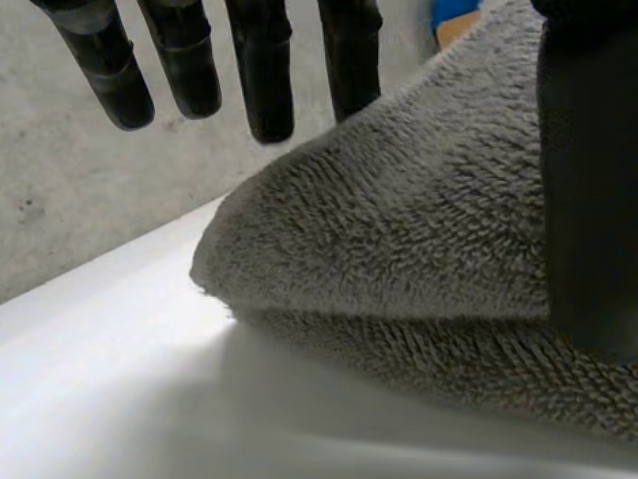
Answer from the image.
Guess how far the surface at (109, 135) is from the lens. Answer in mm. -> roughly 619 millimetres
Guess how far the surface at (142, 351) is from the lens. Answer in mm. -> roughly 359 millimetres
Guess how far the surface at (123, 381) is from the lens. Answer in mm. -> roughly 326 millimetres
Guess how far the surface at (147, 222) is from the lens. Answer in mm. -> roughly 644 millimetres
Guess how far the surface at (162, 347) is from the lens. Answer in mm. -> roughly 359 millimetres
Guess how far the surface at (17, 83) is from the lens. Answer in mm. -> roughly 549 millimetres
